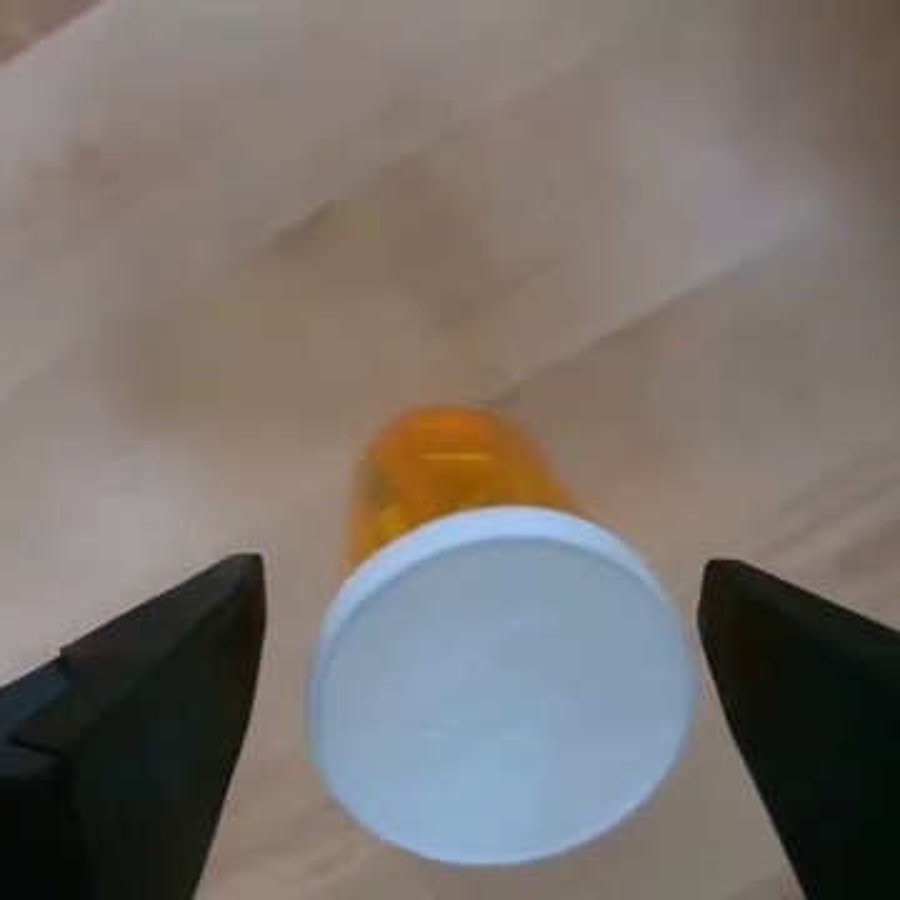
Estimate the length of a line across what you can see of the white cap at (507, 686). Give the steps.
Physical size ≈ 4.3 cm
Edges: (311, 686), (691, 686)
Apparent size = 691 - 311 = 380 px
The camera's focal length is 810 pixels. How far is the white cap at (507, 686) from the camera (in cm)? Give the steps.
Depth = focal length * physical size / apparent size = 810 * 4.3 / 380 = 9.2 cm
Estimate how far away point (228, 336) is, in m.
0.143
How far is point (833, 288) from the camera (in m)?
0.148
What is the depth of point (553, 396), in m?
0.151
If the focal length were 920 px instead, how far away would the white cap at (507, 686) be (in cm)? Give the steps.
Depth = focal length * physical size / apparent size = 920 * 4.3 / 380 = 10.4 cm
